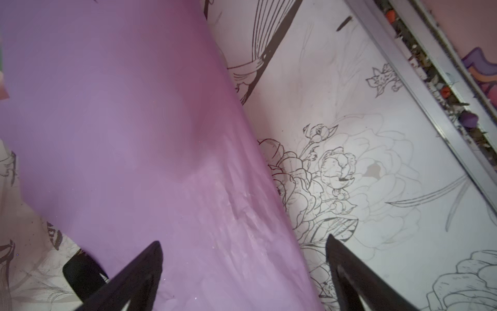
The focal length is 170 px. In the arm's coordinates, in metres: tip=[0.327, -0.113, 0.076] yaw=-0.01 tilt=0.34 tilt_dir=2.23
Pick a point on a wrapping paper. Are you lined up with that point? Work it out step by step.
Wrapping paper: pixel (104, 172)
Going straight down, the gripper lands at: (251, 217)
Offset right in the image ≈ -0.133 m
Offset up in the image ≈ 0.020 m
Image right, in the arm's axes = (cos(yaw), sin(yaw)) = (cos(-0.01), sin(-0.01)) = (1.000, -0.010)
Image up, in the arm's axes = (-sin(yaw), cos(yaw)) = (0.010, 1.000)
Move = offset right × image right + offset up × image up = -0.133 × (1.000, -0.010) + 0.020 × (0.010, 1.000) = (-0.133, 0.021) m
Target = tip + move = (0.327, -0.113) + (-0.133, 0.021) = (0.194, -0.092) m
Length of the move = √((-0.133)² + 0.021²) = 0.135 m
Lined up (within 0.02 m)? 0.135 ≥ 0.02, so no
